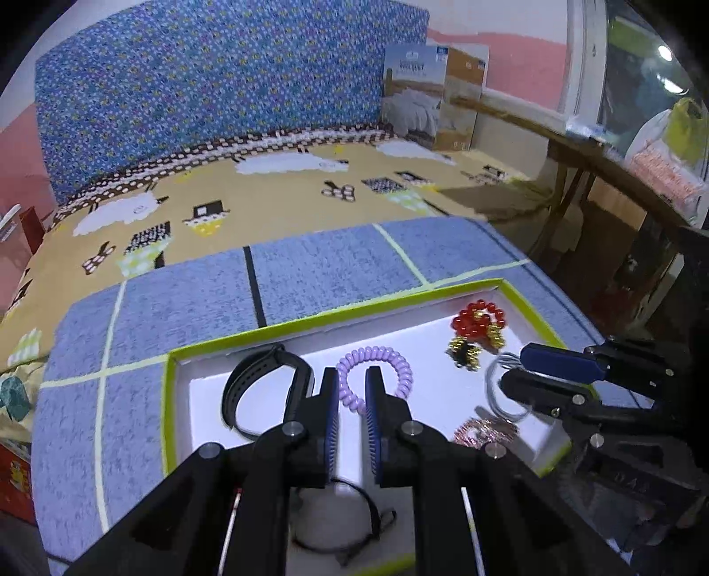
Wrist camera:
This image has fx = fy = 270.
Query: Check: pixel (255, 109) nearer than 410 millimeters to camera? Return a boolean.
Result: false
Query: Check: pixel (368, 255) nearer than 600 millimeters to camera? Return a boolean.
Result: true
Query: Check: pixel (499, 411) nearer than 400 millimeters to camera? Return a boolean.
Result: true
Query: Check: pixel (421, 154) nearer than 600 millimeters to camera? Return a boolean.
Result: false
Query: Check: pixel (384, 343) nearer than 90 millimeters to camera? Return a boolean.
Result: false
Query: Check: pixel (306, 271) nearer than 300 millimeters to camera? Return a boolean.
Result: true
